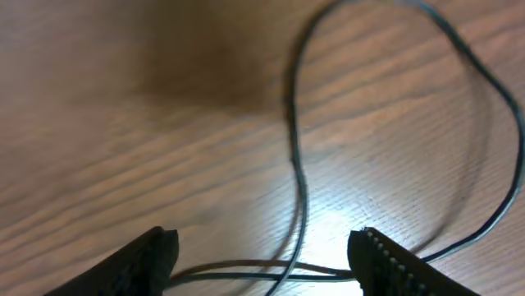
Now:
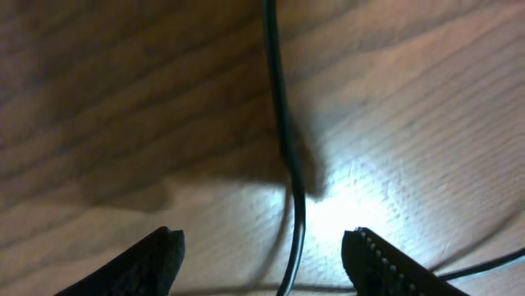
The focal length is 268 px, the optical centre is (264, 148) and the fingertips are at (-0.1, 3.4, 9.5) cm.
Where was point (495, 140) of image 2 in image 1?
[424, 173]
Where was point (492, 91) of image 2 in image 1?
[416, 144]
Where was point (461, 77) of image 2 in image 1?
[397, 135]
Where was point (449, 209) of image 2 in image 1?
[402, 216]
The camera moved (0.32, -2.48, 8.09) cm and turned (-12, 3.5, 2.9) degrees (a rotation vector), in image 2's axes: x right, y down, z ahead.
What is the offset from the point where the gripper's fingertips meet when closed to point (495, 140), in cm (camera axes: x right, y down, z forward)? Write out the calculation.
Match in image 1: (424, 173)
Lens distortion: small
With the camera's turn undone = (424, 173) rotated by (12, -3.5, -2.9) degrees = (403, 109)
Shift in x = 403 - 495 = -92 px
Pixels from centre = 403 - 264 = 139 px
Depth = (focal length * move right - pixels from centre * move ahead) / shift = (268 * 0.32 - 139 * 8.09) / (-92) = (85.76 - 1124.51) / (-92) = -1038.75 / (-92) = 11.3 cm
Right of the camera ~ 9.9 cm
Down from the camera ~ -0.4 cm
Offset = (right, down, depth) - fingertips = (9.9, -0.4, 11.3) - (-0.1, 3.4, 9.5) = (10.0, -3.8, 1.8) cm
Between the fingers? no
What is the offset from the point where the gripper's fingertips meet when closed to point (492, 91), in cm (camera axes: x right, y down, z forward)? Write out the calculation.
Match in image 1: (416, 144)
Lens distortion: small
With the camera's turn undone = (416, 144) rotated by (12, -3.5, -2.9) degrees = (397, 81)
Shift in x = 397 - 492 = -95 px
Pixels from centre = 397 - 264 = 133 px
Depth = (focal length * move right - pixels from centre * move ahead) / shift = (268 * 0.32 - 133 * 8.09) / (-95) = (85.76 - 1075.97) / (-95) = -990.21 / (-95) = 10.4 cm
Right of the camera ~ 9.0 cm
Down from the camera ~ -2.3 cm
Offset = (right, down, depth) - fingertips = (9.0, -2.3, 10.4) - (-0.1, 3.4, 9.5) = (9.1, -5.7, 0.9) cm
Between the fingers? no
